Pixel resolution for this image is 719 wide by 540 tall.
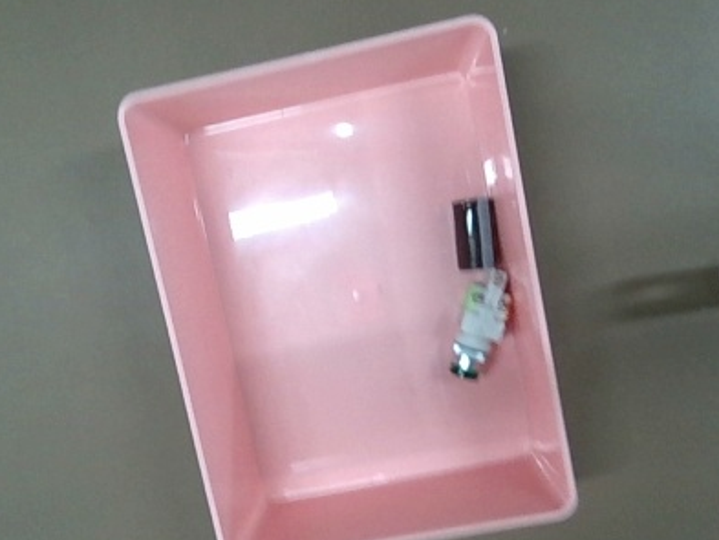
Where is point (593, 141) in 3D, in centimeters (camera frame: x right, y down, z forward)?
(17.6, -9.5, 54.1)

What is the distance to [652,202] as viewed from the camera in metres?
0.540

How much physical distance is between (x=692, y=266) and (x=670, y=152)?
0.087m

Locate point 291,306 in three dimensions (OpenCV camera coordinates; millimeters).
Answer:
(-53, 29, 554)

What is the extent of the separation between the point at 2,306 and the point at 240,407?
211mm

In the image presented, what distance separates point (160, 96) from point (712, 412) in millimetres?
468

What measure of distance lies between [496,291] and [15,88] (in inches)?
15.81

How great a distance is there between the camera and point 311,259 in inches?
21.73

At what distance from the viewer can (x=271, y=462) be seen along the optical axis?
56.0 cm

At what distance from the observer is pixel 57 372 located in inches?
22.42

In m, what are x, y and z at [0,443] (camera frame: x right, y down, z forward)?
(-0.296, 0.144, 0.574)

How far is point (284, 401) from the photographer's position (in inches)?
21.95

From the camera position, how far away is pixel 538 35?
540 mm

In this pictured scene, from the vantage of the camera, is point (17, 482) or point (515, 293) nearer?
point (515, 293)

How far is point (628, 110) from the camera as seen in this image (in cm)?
53.9

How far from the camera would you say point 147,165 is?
0.478 m

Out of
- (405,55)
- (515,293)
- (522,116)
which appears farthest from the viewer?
(522,116)

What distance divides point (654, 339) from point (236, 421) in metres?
0.328

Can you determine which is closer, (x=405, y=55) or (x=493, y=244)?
(x=405, y=55)

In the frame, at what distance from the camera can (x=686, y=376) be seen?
543 mm

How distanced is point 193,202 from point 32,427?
0.231 metres

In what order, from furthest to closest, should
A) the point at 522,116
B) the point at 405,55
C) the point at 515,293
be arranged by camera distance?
the point at 522,116 → the point at 515,293 → the point at 405,55
